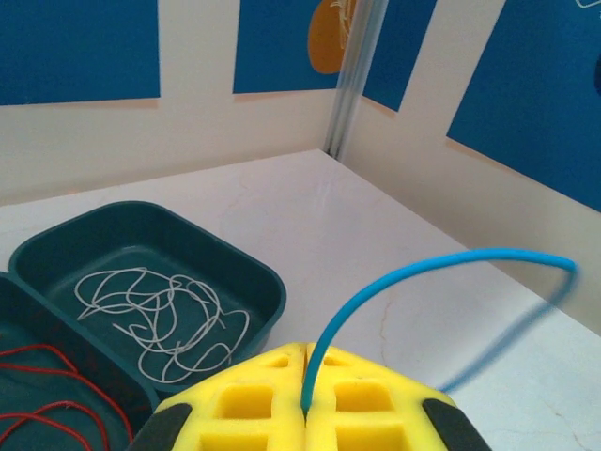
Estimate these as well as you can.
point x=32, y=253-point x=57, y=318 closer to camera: point x=57, y=318
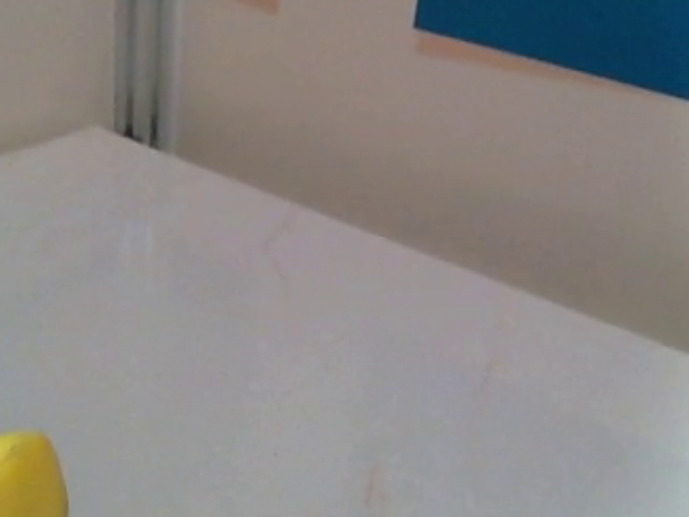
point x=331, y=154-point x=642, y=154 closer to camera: point x=642, y=154
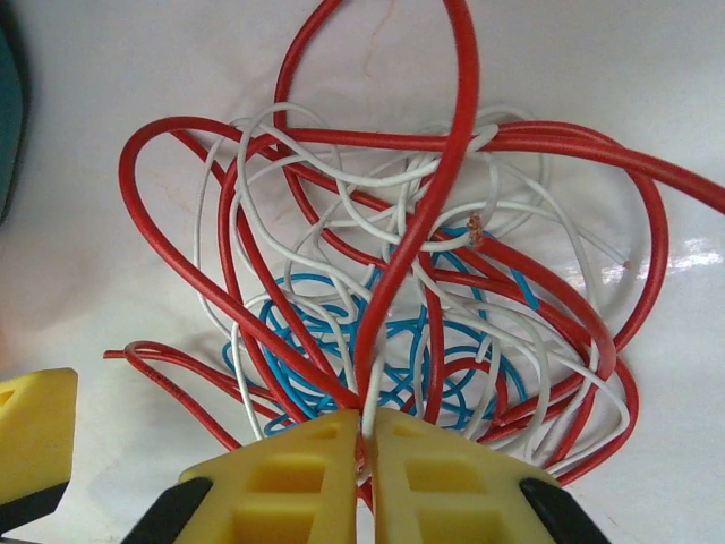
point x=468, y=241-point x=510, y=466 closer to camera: point x=510, y=466
